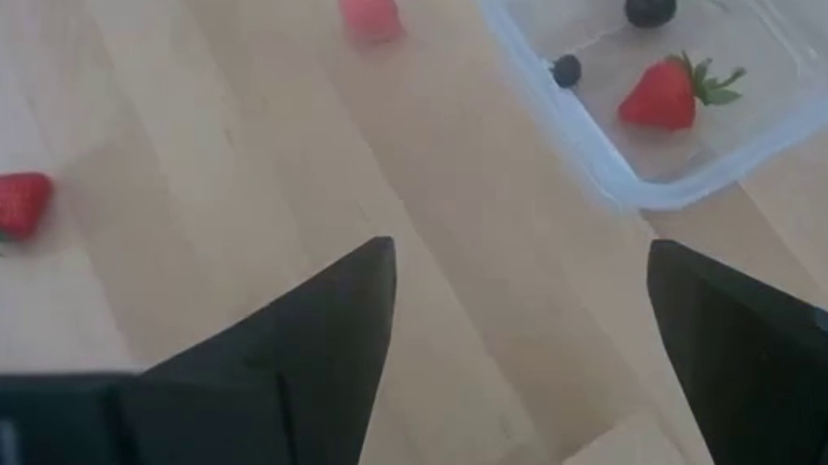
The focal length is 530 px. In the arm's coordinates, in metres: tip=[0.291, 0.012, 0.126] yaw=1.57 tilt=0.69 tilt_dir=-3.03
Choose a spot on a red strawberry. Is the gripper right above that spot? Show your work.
Red strawberry: pixel (4, 198)
Going straight down, the gripper lands at: (533, 319)
Offset right in the image ≈ -0.246 m
Offset up in the image ≈ 0.051 m
Image right, in the arm's axes = (cos(yaw), sin(yaw)) = (cos(1.57), sin(1.57)) = (0.001, 1.000)
Image up, in the arm's axes = (-sin(yaw), cos(yaw)) = (-1.000, 0.001)
Move = offset right × image right + offset up × image up = -0.246 × (0.001, 1.000) + 0.051 × (-1.000, 0.001) = (-0.051, -0.246) m
Goal = tip + move = (0.291, 0.012) + (-0.051, -0.246) = (0.240, -0.234) m
Length of the move = √((-0.051)² + (-0.246)²) = 0.251 m
Lined up (within 0.02 m)? 0.251 ≥ 0.02, so no
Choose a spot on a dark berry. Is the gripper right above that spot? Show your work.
Dark berry: pixel (652, 5)
Going straight down, the gripper lands at: (533, 319)
Offset right in the image ≈ 0.064 m
Offset up in the image ≈ 0.152 m
Image right, in the arm's axes = (cos(yaw), sin(yaw)) = (cos(1.57), sin(1.57)) = (0.001, 1.000)
Image up, in the arm's axes = (-sin(yaw), cos(yaw)) = (-1.000, 0.001)
Move = offset right × image right + offset up × image up = 0.064 × (0.001, 1.000) + 0.152 × (-1.000, 0.001) = (-0.152, 0.064) m
Goal = tip + move = (0.291, 0.012) + (-0.152, 0.064) = (0.139, 0.076) m
Length of the move = √((-0.152)² + 0.064²) = 0.165 m
Lined up (within 0.02 m)? 0.165 ≥ 0.02, so no
